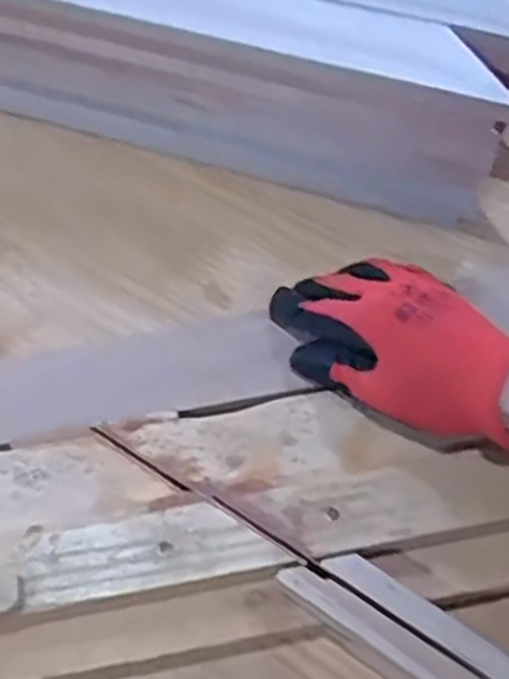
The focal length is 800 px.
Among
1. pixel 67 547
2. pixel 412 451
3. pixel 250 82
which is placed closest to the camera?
pixel 67 547

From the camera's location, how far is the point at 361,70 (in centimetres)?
49.1

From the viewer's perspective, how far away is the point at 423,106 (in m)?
0.500

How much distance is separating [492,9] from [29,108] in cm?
36.0

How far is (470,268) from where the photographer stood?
570 mm

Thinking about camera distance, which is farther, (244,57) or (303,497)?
(244,57)

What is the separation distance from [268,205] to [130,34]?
0.526 ft

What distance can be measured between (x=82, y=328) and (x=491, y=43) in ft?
1.076

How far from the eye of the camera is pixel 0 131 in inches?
25.03

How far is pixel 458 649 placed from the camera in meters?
0.408

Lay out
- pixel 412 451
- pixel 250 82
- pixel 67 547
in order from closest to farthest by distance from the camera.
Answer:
pixel 67 547 < pixel 412 451 < pixel 250 82

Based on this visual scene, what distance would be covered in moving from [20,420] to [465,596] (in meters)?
0.284

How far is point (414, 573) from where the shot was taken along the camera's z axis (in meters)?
0.444

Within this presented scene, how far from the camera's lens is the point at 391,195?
1.924 feet

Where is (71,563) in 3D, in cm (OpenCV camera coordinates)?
(-9.8, 11.9, 42.7)

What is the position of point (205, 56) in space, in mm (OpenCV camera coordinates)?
(-33, -194, 531)

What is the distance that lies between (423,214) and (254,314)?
0.152m

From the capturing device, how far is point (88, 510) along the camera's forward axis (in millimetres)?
458

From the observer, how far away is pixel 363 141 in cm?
55.0

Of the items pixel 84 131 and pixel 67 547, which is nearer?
pixel 67 547

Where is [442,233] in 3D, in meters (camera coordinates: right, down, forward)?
(0.136, -0.078, 0.585)

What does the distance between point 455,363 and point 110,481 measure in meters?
0.208
